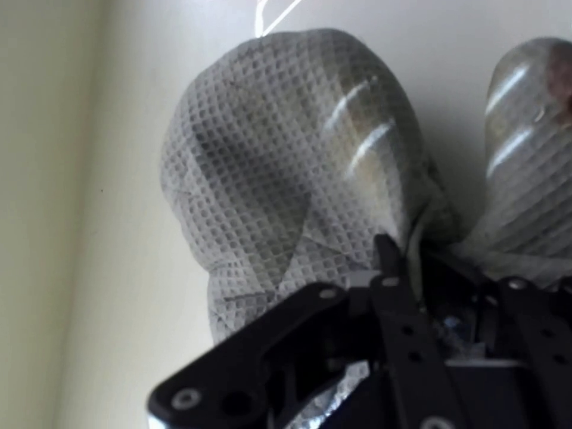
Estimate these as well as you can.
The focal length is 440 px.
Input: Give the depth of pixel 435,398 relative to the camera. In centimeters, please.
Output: 7.2
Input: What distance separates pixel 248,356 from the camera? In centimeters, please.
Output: 9.5
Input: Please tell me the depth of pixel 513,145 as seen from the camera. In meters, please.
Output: 0.130
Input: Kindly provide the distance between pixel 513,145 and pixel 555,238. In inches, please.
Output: 1.2
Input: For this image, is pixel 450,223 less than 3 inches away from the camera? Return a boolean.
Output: False
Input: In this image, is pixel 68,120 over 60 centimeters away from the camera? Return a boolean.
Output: False
